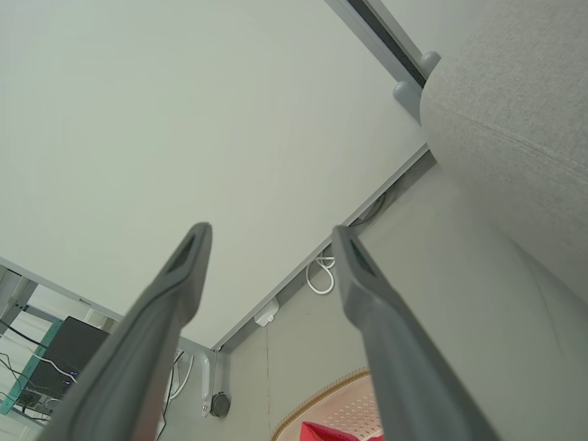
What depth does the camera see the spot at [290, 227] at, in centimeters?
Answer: About 82.5 centimeters
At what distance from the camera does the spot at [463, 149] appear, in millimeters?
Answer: About 337 millimeters
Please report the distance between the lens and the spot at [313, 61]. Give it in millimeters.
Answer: About 634 millimeters
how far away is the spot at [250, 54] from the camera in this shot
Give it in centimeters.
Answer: About 60.8 centimeters
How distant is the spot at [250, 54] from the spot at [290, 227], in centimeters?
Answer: About 42.4 centimeters
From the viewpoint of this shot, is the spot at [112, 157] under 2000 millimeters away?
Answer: Yes
